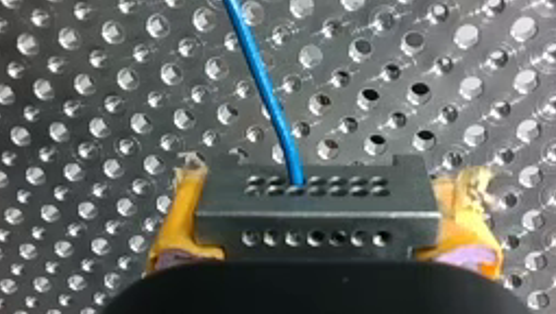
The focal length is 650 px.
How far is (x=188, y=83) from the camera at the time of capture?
27.5cm

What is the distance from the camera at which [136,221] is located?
1.024 ft

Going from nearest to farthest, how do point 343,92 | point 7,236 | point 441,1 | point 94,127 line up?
point 441,1 → point 343,92 → point 94,127 → point 7,236

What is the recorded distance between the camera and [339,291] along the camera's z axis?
83mm

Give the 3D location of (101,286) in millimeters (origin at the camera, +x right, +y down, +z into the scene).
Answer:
(-89, 65, 335)

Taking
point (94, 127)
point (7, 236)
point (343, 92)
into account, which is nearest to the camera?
point (343, 92)

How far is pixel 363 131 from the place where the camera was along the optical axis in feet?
0.88

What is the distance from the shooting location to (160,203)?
0.31 meters

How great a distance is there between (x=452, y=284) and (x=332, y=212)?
0.03 m

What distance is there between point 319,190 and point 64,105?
0.663 ft

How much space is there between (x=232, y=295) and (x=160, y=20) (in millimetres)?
202

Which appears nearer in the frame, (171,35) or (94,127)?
(171,35)

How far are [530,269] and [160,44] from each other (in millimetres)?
183

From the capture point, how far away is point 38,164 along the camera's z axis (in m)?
0.31

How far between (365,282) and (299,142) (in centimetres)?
19.2

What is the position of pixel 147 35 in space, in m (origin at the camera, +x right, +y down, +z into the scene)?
(-0.053, -0.049, 0.270)

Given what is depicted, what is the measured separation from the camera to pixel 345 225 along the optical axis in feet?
0.37

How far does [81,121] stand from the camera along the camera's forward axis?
29.5 centimetres

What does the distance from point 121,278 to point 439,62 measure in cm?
18.9

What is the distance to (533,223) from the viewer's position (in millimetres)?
267

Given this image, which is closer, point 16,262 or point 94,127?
point 94,127

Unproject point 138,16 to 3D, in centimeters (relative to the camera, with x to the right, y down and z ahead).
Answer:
(-5.6, -5.7, 26.7)

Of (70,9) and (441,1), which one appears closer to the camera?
(441,1)
